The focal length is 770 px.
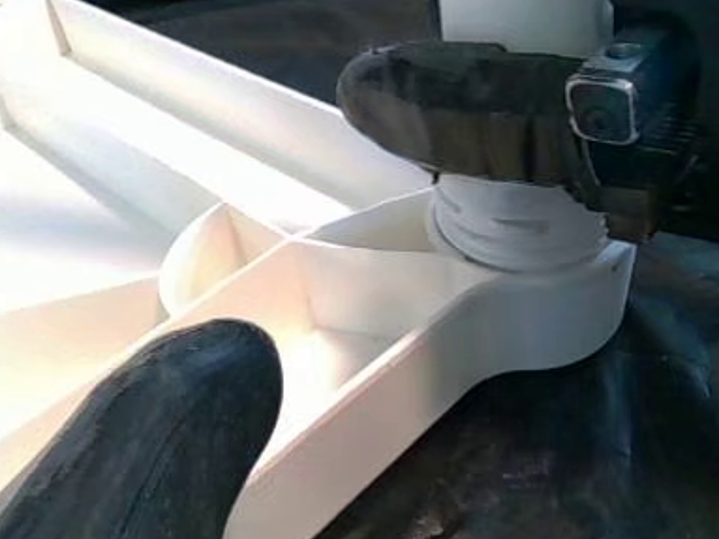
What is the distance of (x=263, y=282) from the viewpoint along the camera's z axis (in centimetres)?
18.0

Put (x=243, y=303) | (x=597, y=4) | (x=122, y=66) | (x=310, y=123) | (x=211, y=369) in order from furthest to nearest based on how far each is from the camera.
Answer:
(x=122, y=66)
(x=310, y=123)
(x=243, y=303)
(x=597, y=4)
(x=211, y=369)

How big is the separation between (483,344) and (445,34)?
2.82 inches

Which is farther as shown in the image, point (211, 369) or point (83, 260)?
point (83, 260)

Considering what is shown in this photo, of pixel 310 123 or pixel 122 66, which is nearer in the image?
pixel 310 123

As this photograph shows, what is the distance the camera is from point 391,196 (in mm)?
224

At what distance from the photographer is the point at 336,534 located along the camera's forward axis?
0.168 metres

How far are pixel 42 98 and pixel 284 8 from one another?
15.6cm

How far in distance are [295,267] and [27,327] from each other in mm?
69

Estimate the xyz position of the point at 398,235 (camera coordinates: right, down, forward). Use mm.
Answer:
(10, -8, 197)

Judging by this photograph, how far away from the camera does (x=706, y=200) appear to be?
124 millimetres

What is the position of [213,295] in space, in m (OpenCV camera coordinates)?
(-0.032, 0.006, 0.171)

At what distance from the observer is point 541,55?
13.1 cm

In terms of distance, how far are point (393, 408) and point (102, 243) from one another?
145mm

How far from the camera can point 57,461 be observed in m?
0.068

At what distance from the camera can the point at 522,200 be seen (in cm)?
16.1

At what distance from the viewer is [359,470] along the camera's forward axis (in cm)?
16.3

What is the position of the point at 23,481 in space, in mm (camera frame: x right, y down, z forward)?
(-29, 18, 67)

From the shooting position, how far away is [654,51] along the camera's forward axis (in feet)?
0.368

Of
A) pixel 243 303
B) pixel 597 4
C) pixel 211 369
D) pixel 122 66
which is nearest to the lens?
pixel 211 369

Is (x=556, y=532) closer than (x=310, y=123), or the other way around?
(x=556, y=532)

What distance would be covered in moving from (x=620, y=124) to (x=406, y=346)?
2.77 inches

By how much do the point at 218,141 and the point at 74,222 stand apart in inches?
2.37
